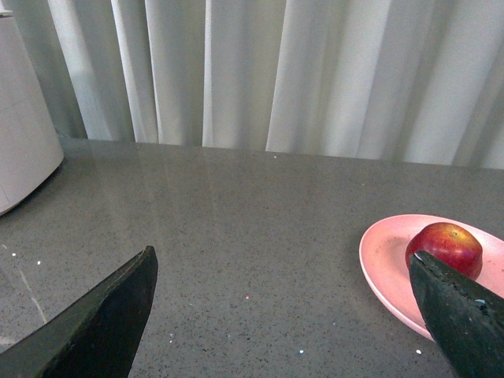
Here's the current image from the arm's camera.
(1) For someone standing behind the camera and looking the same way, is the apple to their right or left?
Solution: Right
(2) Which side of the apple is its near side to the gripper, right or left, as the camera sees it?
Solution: Left
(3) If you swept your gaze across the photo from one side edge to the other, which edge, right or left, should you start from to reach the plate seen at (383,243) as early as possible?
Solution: Right
